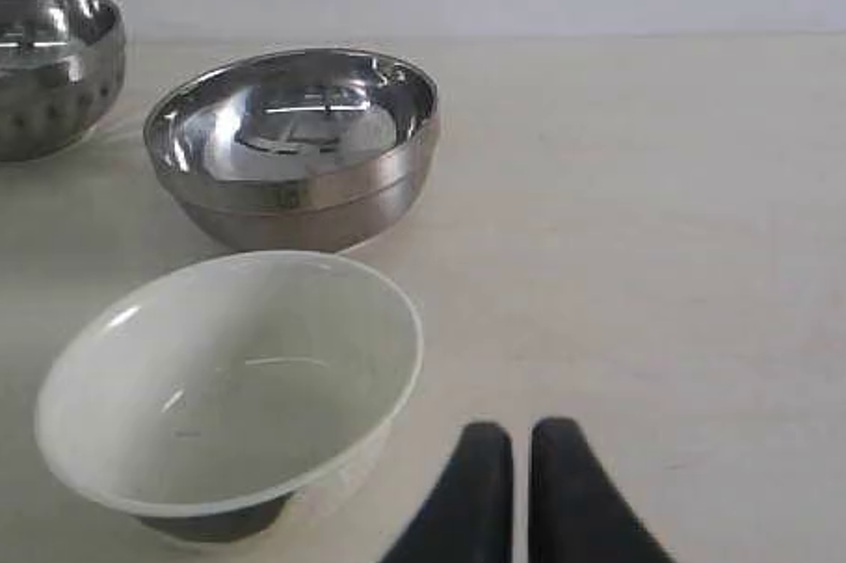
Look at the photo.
Prompt: Tool tip moves 89 cm along its heading. Still short of the wider smooth steel bowl located at <296, 142> afterwards? Return a boolean.
Response: False

Prompt: What's the distance between the gripper's fingertips and the white bowl located at <233, 387>? I need it in cm.
Response: About 29.1 cm

Prompt: Is the wider smooth steel bowl located at <296, 142> further left than the gripper is? Return a boolean.
Response: True

